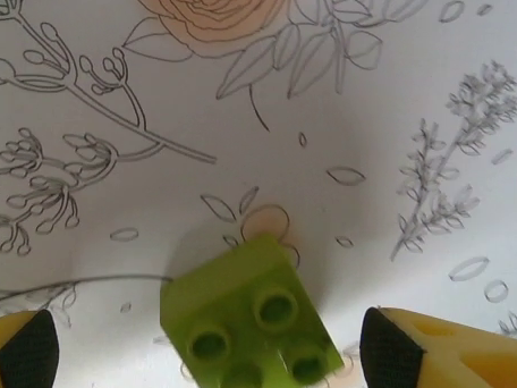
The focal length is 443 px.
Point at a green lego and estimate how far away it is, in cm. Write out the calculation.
Pixel: (247, 346)
Endpoints: (185, 365), (309, 297)
Apparent size = sqrt((309 - 185)^2 + (365 - 297)^2) = 141 px
Actual size: about 3.1 cm
Distance from the camera = focal length * actual size / apparent size = 443 * 3.1 / 141 = 9.7 cm
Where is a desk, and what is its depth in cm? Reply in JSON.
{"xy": [61, 32], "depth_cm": 10.1}
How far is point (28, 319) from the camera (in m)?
0.084
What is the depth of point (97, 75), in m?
0.103
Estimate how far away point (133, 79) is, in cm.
10.4
